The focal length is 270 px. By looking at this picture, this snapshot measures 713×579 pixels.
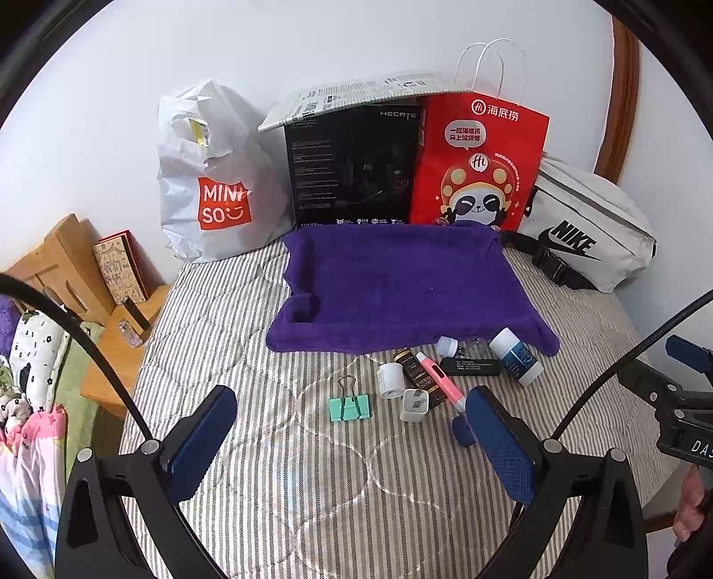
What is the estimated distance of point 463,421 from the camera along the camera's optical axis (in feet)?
0.815

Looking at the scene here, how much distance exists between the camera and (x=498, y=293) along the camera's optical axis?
1.252 ft

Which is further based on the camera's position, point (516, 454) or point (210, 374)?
point (210, 374)

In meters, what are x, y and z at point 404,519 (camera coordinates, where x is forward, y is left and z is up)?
(0.200, -0.050, -0.200)

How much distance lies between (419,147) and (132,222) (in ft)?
2.300

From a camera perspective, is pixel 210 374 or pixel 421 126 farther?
pixel 421 126

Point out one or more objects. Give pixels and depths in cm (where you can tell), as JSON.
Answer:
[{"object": "white cylinder", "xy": [390, 379], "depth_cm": 27.8}, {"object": "dark brown tube", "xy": [419, 379], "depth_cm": 29.2}, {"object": "red paper bag", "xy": [479, 165], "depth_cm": 37.4}, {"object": "white Nike waist bag", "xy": [584, 227]}, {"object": "black HECATE box", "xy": [352, 165], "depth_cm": 39.5}, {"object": "white-and-blue bottle", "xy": [516, 356], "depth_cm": 28.1}]

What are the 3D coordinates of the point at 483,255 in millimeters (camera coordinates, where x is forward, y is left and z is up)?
(426, -226, 92)

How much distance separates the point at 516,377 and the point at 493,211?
31.4 centimetres

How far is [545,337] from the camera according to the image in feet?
1.000

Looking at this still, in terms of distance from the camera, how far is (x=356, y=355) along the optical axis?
0.325m

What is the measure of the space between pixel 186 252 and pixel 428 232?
1.404ft

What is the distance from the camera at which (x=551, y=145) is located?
402mm

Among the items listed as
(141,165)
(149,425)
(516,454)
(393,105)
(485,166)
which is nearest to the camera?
(516,454)

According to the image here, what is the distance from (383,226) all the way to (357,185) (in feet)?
0.267

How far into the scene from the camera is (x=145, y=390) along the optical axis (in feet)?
0.930

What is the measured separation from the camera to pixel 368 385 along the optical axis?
301 mm

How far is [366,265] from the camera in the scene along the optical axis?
42.1 centimetres
